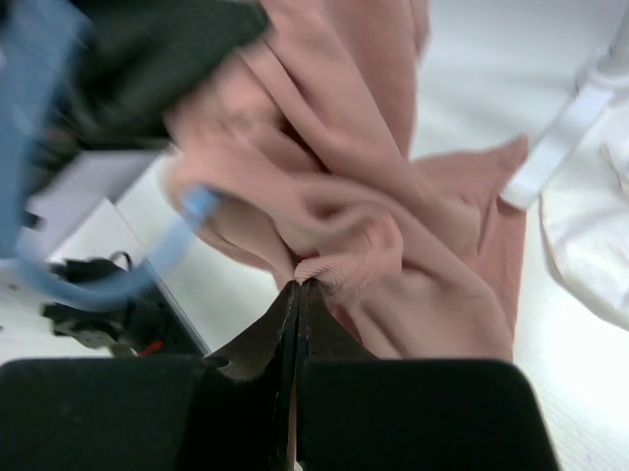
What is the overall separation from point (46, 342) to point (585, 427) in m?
0.700

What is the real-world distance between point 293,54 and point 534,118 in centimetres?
39.7

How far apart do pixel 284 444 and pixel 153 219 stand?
2.018ft

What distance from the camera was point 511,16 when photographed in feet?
1.680

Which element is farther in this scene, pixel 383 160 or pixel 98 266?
pixel 98 266

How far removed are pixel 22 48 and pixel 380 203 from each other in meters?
0.156

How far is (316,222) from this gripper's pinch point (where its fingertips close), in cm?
2.6

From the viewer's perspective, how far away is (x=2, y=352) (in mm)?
630

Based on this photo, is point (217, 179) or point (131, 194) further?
point (131, 194)

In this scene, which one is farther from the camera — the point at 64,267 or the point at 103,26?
the point at 64,267

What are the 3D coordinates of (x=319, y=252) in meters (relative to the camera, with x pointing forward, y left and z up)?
(0.157, -0.001, -0.006)

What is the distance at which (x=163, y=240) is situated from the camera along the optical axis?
0.590 m

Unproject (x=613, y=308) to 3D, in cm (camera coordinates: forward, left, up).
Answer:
(32.0, -24.8, -5.9)

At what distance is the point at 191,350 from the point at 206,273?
0.343ft

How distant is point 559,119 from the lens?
402 mm

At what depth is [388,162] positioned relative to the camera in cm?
16.7

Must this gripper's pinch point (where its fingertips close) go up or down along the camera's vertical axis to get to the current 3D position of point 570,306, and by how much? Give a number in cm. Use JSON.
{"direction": "down", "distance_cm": 4.3}

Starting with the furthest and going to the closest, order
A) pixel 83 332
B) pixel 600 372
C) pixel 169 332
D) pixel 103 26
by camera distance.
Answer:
pixel 169 332 → pixel 83 332 → pixel 600 372 → pixel 103 26

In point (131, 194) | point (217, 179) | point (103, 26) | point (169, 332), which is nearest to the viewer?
point (217, 179)

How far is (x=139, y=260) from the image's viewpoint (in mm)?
589

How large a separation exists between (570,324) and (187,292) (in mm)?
445

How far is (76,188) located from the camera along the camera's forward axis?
2.121 ft

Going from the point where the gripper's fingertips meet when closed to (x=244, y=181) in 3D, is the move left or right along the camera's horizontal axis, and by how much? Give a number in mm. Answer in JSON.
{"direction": "left", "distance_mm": 19}

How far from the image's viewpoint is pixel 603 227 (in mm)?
348

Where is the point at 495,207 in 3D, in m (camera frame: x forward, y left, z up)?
(0.402, -0.187, 0.032)

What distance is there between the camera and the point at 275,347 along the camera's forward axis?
0.272ft

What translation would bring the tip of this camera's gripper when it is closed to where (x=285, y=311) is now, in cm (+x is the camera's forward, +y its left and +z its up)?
(-4.1, 0.3, -0.1)
